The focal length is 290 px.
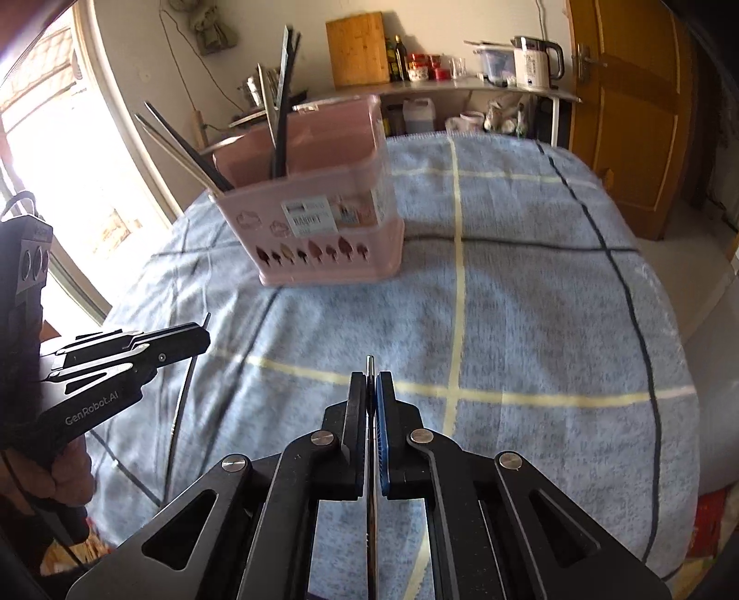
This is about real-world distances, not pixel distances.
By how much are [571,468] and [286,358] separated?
0.220 meters

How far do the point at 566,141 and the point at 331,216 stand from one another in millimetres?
1358

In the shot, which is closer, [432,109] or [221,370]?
[221,370]

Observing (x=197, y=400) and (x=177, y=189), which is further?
(x=177, y=189)

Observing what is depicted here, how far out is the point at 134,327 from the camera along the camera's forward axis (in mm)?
297

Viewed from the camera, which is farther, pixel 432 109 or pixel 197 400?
pixel 432 109

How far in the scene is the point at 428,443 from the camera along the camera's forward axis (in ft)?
0.242

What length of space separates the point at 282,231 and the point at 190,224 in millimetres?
356

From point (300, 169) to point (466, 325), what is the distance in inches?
7.25

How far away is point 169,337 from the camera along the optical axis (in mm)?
142

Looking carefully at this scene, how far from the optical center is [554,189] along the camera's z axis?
0.947 ft

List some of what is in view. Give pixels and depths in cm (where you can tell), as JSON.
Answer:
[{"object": "wooden cutting board", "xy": [356, 49]}, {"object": "counter", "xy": [462, 88], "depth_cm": 80.2}, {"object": "white kettle", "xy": [536, 63]}, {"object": "wooden door", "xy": [624, 116]}, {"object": "pink utensil holder", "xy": [324, 231], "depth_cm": 22.1}]

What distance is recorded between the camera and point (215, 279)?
1.004ft

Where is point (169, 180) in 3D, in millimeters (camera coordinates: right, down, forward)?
(-1016, -661, 1081)

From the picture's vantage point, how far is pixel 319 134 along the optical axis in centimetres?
22.9

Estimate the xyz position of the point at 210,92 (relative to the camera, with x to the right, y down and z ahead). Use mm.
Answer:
(-913, -1263, 1087)

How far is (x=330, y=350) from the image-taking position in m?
0.213

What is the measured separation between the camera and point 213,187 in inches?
7.99
